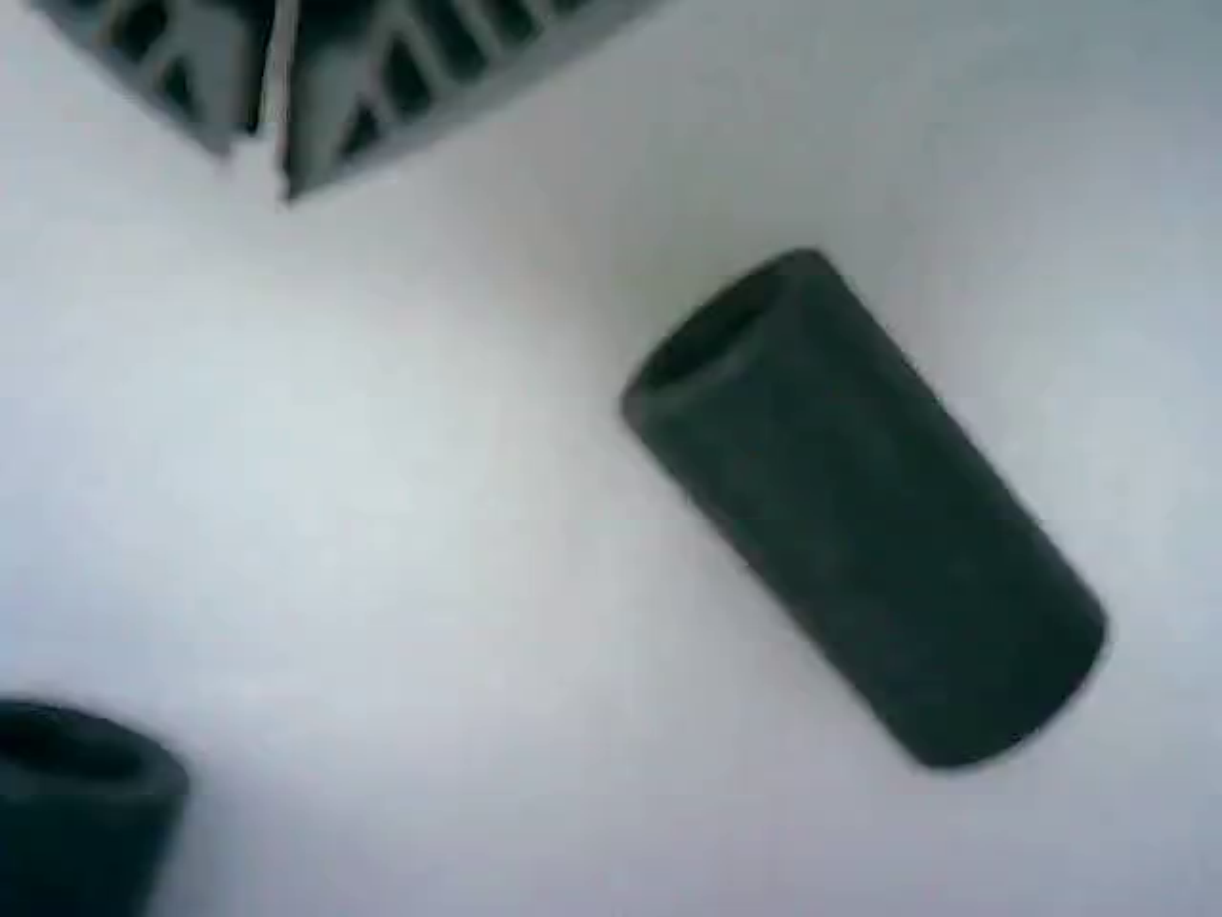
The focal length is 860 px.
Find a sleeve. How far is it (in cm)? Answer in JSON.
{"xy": [863, 507], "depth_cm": 6.3}
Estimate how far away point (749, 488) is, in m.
0.062
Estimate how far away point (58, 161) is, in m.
0.062
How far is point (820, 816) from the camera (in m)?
0.080
